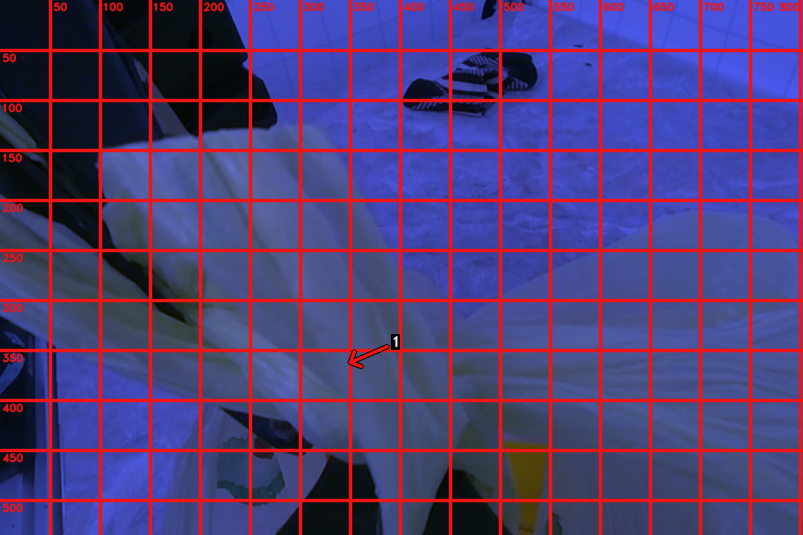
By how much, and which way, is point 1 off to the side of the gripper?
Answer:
6 mm to the left.
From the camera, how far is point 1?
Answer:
71 mm.
